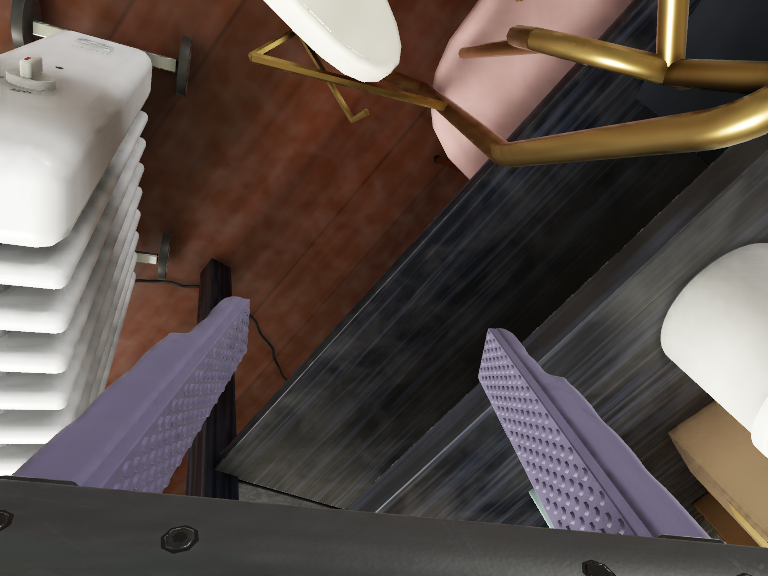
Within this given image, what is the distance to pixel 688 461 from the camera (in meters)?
0.400

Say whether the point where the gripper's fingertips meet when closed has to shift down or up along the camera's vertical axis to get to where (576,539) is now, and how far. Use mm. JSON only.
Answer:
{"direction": "down", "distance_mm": 17}

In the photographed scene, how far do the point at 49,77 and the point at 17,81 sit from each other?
0.029m

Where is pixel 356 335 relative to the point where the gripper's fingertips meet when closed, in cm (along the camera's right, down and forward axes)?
(-2.4, 3.1, 33.0)

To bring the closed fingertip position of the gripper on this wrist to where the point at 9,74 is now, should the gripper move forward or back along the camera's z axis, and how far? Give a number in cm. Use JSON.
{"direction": "forward", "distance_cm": 20.1}

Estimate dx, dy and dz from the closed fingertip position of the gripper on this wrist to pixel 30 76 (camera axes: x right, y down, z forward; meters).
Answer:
(-0.293, -0.202, 0.203)

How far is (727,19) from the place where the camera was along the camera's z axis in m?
0.455

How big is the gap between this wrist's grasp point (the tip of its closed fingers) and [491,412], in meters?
0.147

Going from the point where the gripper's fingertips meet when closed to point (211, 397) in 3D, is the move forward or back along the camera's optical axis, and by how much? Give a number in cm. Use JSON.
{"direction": "back", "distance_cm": 5.1}

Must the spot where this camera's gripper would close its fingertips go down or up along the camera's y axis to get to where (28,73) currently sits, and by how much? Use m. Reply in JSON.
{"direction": "up", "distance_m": 0.203}

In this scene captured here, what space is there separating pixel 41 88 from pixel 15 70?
0.028 meters

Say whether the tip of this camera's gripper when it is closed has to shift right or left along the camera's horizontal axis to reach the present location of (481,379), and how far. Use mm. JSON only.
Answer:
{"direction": "right", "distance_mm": 48}

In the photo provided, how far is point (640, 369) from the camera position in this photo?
0.337 m

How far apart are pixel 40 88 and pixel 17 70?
0.093ft

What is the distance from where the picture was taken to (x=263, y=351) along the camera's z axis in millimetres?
1174

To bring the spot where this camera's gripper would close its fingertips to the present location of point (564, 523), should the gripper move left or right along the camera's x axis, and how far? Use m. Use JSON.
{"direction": "right", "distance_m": 0.053}

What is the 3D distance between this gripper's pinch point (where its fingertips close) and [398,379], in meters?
0.397

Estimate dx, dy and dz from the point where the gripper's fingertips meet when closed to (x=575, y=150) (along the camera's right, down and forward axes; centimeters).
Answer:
(10.6, -9.3, 4.4)

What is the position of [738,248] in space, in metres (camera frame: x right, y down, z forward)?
(0.216, -0.024, 0.294)

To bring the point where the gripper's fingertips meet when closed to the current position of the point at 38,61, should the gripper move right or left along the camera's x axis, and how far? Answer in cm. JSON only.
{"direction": "left", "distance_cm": 29.5}
